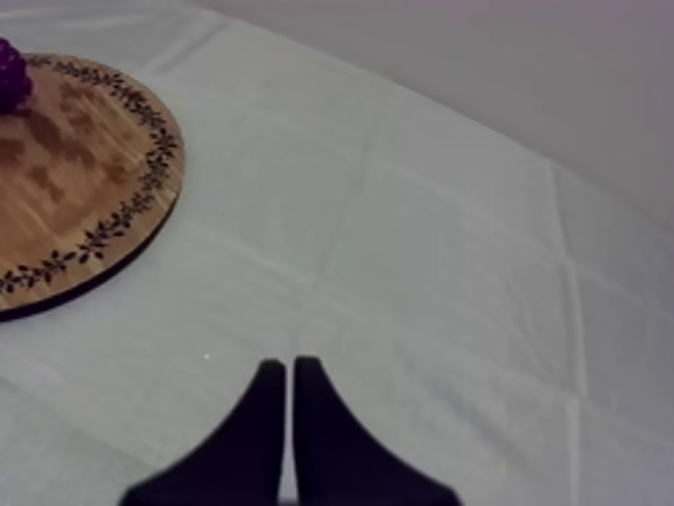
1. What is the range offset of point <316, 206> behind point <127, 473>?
7.0 inches
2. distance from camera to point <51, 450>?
8.5 inches
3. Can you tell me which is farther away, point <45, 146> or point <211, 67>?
Point <211, 67>
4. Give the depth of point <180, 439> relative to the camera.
9.6 inches
